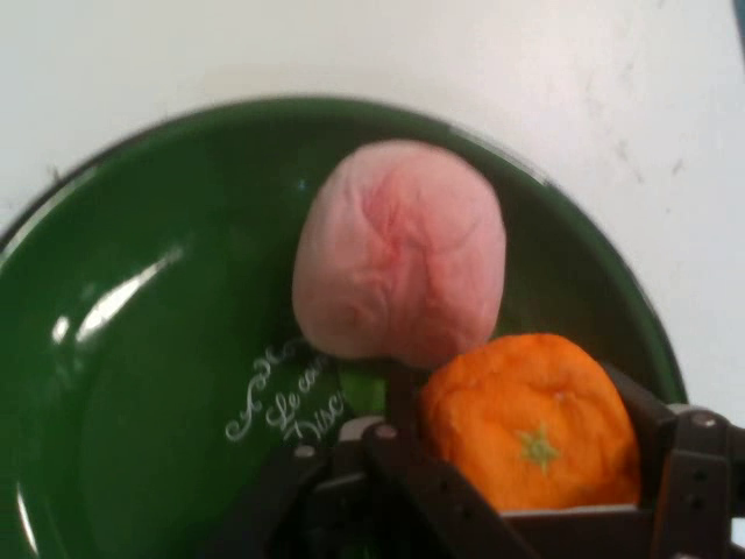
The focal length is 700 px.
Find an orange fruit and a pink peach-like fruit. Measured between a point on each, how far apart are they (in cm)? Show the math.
Orange fruit: pixel (530, 426), depth ≈ 14.8 cm
Pink peach-like fruit: pixel (398, 249), depth ≈ 19.5 cm
Difference in the image plane ≈ 4.7 cm
Depth difference = 19.5 - 14.8 = 4.7 cm
Distance = √(difference in the image plane² + depth difference²) = √(4.7² + 4.7²) = 6.6 cm
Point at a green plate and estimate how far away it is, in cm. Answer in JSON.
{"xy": [140, 383], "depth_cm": 22.9}
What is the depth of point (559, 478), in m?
0.142
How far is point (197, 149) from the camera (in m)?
0.242
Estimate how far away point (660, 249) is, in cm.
27.8
